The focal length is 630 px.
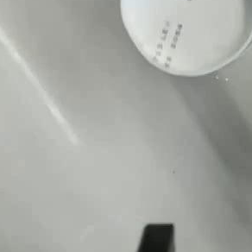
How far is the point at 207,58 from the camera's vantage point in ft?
0.93

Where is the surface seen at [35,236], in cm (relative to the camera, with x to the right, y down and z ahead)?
(-6.1, 7.7, 44.5)

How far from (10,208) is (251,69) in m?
0.19

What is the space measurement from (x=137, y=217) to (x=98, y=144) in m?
0.06

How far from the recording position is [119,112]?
413 millimetres

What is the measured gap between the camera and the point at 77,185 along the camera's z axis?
430 millimetres

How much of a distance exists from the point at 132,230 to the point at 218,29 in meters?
0.19

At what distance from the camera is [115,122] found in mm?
416

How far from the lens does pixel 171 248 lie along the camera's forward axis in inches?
5.66

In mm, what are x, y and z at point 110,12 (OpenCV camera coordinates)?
(-8, -69, 400)

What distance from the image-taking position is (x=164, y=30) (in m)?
0.28

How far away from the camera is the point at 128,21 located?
0.29m

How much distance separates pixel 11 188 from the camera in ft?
1.44

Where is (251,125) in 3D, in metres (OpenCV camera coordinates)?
(0.080, -0.001, 0.400)

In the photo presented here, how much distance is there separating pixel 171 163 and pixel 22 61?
0.11 m

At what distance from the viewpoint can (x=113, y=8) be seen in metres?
0.40

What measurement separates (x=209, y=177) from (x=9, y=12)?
161mm
